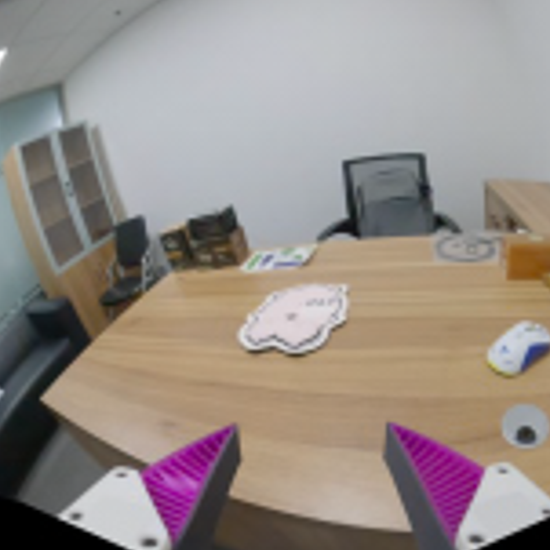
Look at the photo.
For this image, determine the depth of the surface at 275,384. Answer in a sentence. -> The depth of the surface at 275,384 is 0.454m.
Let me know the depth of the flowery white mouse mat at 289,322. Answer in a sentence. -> By my estimate, the flowery white mouse mat at 289,322 is 0.583m from the camera.
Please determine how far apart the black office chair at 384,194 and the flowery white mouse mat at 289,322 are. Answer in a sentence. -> The Euclidean distance from the black office chair at 384,194 to the flowery white mouse mat at 289,322 measures 0.999m.
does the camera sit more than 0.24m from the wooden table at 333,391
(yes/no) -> Yes.
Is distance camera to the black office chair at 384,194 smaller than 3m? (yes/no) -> Yes.
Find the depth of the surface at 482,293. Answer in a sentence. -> The surface at 482,293 sits 0.502m from the camera.
